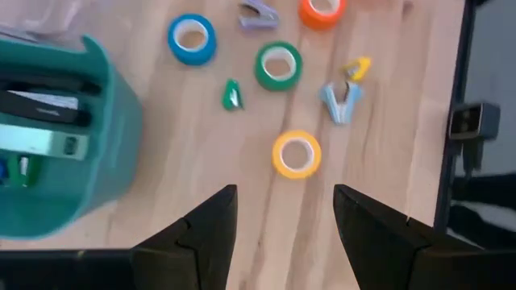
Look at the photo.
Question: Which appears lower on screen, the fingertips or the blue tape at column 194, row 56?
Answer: The fingertips.

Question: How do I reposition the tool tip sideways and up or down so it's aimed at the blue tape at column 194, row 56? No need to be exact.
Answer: 10 cm left and 5 cm up.

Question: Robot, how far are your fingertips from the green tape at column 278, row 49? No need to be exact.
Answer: 27 cm.

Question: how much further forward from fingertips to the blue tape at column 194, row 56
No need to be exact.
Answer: 26 cm.

